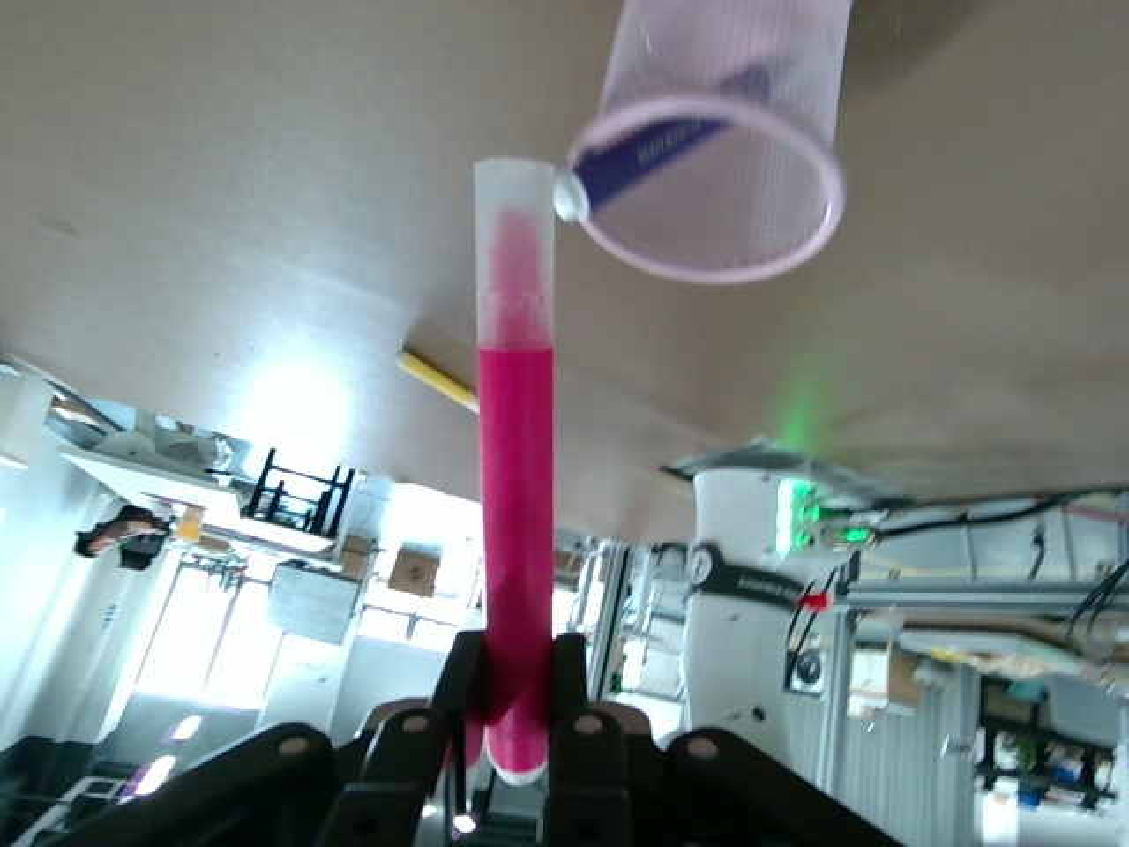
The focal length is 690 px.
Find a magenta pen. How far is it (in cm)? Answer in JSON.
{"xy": [515, 440], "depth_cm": 13.2}
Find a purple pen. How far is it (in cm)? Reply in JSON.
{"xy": [662, 142], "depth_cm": 21.2}
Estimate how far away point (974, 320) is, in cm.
41.6
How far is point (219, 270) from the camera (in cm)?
57.7
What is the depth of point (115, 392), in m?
1.110
